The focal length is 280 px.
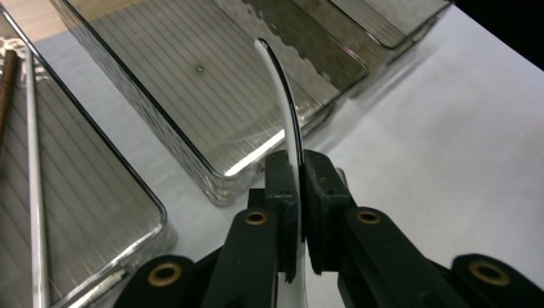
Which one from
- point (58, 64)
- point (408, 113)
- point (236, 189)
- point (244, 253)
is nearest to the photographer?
point (244, 253)

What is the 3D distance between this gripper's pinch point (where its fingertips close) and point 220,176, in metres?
0.067

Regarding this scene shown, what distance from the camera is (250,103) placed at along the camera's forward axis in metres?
0.279

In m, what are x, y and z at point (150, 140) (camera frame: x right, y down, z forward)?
(-0.107, -0.012, 0.245)

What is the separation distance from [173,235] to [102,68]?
0.563 feet

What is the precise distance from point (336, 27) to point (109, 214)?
0.254 meters

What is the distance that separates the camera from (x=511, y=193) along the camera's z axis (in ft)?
0.974

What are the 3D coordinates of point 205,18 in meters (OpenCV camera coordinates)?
(-0.075, -0.154, 0.314)

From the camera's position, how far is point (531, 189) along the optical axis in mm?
305

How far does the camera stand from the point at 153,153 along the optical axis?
0.241 m

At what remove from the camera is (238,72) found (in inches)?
11.49

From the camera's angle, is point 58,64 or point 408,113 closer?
point 58,64

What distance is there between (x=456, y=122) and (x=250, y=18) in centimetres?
26.4

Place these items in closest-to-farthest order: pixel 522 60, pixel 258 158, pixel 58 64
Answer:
1. pixel 258 158
2. pixel 58 64
3. pixel 522 60

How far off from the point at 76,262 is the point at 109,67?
151 mm

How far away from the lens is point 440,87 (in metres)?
0.342

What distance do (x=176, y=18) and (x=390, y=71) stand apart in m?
0.257

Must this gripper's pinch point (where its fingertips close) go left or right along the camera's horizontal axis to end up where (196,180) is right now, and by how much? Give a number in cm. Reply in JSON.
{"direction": "left", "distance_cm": 7.0}

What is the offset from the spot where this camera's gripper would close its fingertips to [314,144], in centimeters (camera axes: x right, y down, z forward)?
(3.3, -1.7, 16.2)

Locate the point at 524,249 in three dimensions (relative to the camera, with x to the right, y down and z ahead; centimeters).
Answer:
(24.8, 9.3, 27.1)

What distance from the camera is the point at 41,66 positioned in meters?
0.252

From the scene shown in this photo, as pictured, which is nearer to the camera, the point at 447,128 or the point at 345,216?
the point at 345,216

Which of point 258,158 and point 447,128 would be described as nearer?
point 258,158

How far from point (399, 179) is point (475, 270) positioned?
24.0 centimetres

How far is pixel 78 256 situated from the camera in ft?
0.648

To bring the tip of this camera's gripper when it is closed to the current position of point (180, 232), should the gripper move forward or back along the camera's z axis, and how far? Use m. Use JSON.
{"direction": "forward", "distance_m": 0.105}

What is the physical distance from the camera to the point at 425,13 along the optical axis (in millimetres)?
337
